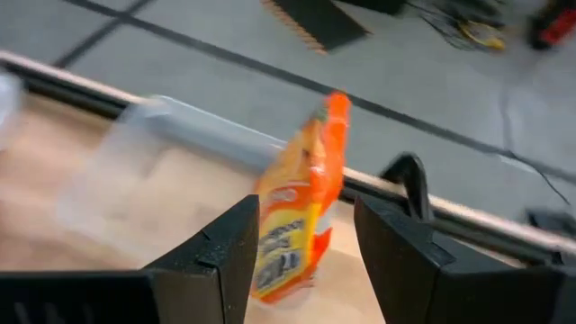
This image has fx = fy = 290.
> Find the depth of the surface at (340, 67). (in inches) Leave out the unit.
69.9
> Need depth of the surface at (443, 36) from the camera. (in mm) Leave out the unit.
2173
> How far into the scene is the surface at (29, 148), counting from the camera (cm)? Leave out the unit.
28.2
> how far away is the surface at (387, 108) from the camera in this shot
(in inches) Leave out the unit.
65.2
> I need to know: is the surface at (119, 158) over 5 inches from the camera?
yes
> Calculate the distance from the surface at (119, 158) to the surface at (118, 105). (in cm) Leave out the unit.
6.0
